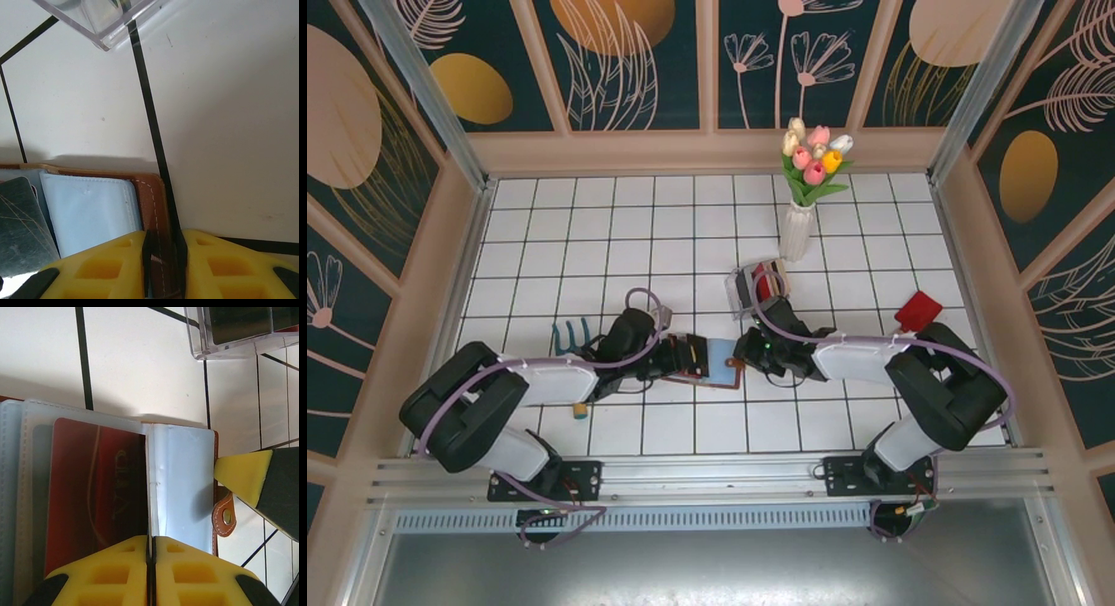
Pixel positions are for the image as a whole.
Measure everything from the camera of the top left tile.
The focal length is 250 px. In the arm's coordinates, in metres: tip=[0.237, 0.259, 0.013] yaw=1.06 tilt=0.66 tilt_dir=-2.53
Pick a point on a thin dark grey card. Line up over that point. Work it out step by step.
Thin dark grey card: pixel (1, 218)
Going straight down, the gripper lands at: (164, 242)
Gap right in the picture: about -0.092 m
Gap up in the picture: about -0.006 m (as if seen from straight overhead; perspective puts the point's pixel above the landing spot)
Picture right, in the arm's axes = (cos(yaw), sin(yaw)) = (cos(1.06), sin(1.06)) = (0.489, 0.872)
Picture up, in the arm's axes = (-sin(yaw), cos(yaw)) = (-0.872, 0.489)
Move = gap right * picture right + gap up * picture up = -0.092 * (0.489, 0.872) + (-0.006) * (-0.872, 0.489) = (-0.040, -0.083) m
Target = tip + move = (0.237, 0.259) + (-0.040, -0.083) = (0.197, 0.176) m
Distance to move = sqrt((-0.040)^2 + (-0.083)^2) = 0.092 m
Lined up to begin with (within 0.02 m)? 0.092 >= 0.02, so no
